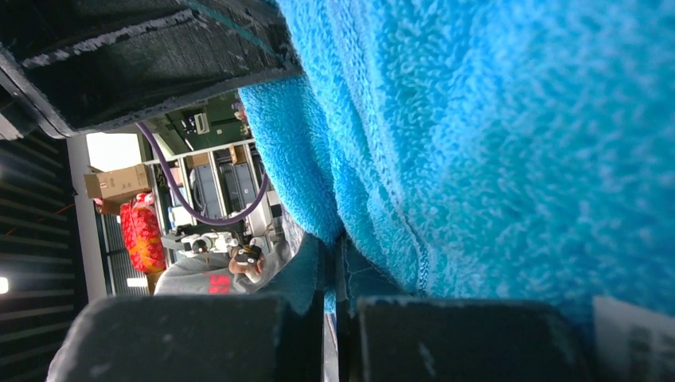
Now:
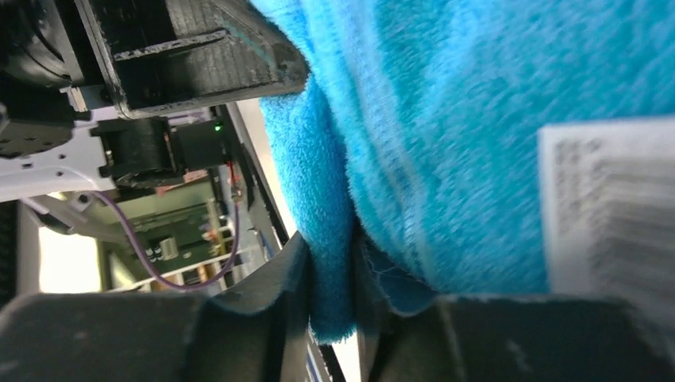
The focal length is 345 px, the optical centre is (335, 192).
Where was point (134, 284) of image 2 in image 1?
[173, 156]
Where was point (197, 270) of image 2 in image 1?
[227, 150]
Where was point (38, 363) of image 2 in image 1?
on the gripper
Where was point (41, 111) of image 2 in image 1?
out of view
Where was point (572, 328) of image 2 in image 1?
on the gripper
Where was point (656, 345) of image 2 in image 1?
on the gripper
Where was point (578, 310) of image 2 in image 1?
on the gripper
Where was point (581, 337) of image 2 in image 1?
on the gripper
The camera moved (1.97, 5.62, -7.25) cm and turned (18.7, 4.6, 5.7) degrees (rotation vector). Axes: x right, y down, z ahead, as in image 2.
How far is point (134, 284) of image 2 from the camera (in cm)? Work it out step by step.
In image 1: (173, 156)
Lens distortion: small
With the camera's turn undone = (173, 156) rotated by (-18.7, -4.6, -5.7) degrees = (135, 290)
Disparity in y = 290 - 284 = 6 px, too small to triangulate
Estimated depth ~ 391.1 cm
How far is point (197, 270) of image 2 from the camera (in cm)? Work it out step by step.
In image 1: (227, 150)
Lens distortion: small
With the camera's turn undone = (227, 150) rotated by (-18.7, -4.6, -5.7) degrees = (195, 277)
Disparity in y = 277 - 270 = 7 px, too small to triangulate
Estimated depth ~ 387.5 cm
